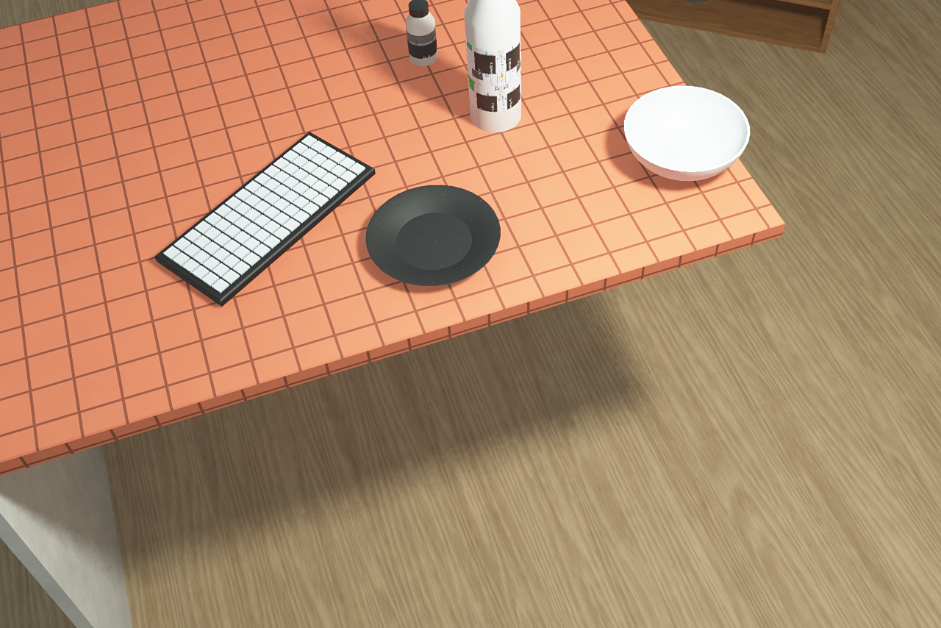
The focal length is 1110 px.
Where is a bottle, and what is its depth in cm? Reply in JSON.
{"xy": [421, 34], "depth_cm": 167.6}
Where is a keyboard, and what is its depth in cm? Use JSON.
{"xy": [264, 218], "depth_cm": 152.1}
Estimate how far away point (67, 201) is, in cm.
158.2
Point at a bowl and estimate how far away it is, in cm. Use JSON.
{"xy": [686, 132], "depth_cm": 160.1}
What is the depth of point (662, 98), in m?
1.59
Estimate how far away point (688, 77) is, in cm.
275.4
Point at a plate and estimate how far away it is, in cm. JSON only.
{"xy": [433, 235], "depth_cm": 150.4}
